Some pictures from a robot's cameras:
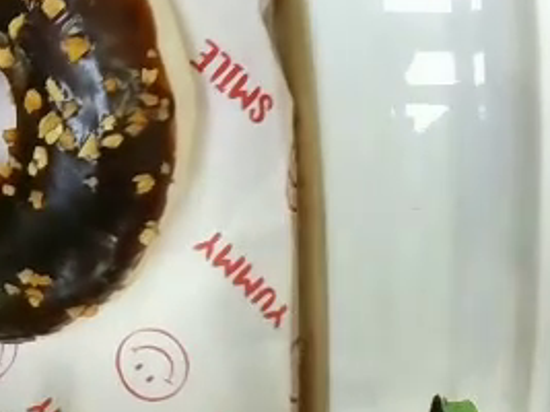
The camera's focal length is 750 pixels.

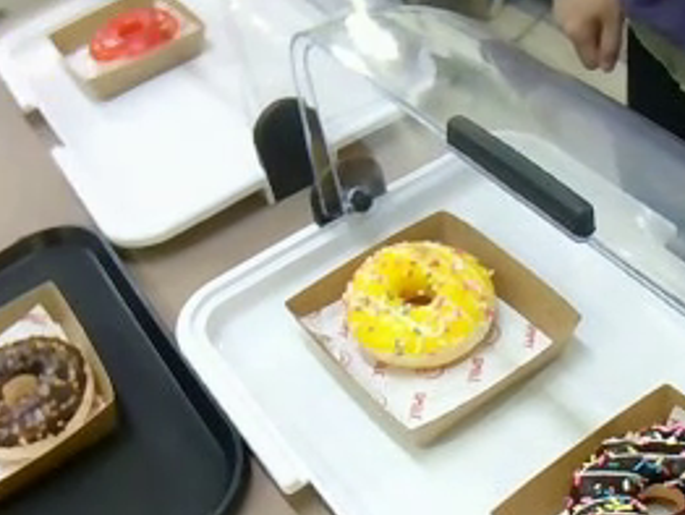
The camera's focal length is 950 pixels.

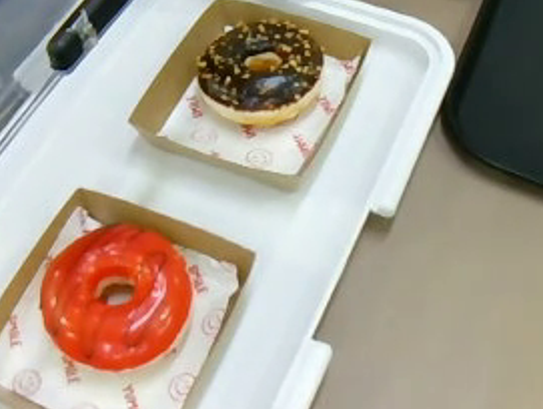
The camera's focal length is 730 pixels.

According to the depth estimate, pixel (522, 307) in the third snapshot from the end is 15.2 cm from the camera.
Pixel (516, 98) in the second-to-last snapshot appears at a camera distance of 47.1 cm.
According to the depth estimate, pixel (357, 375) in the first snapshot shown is 16.7 cm from the camera.
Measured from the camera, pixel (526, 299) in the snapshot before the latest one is 58.1 cm away.
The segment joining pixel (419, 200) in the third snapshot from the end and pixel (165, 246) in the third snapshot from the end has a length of 5.6 cm.
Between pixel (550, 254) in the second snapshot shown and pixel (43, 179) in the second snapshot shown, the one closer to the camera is pixel (550, 254) in the second snapshot shown.
